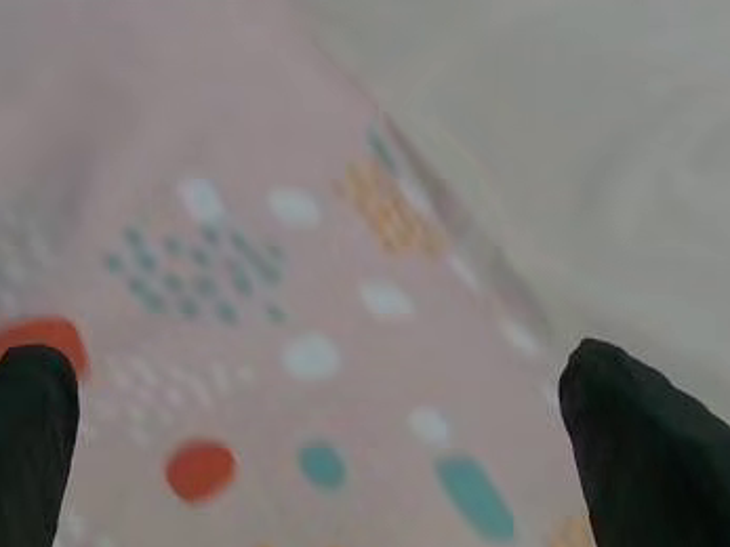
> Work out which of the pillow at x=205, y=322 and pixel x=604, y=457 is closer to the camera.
Pixel x=604, y=457 sits closer.
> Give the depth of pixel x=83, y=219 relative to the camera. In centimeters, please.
Roughly 28.3 cm.
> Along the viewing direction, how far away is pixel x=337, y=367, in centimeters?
It's roughly 25.8 cm from the lens.
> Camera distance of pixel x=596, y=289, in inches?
That's 19.0 in.
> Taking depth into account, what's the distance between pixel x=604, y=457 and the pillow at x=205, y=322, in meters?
Close to 0.176 m.
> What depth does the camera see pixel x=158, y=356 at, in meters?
Roughly 0.245 m.
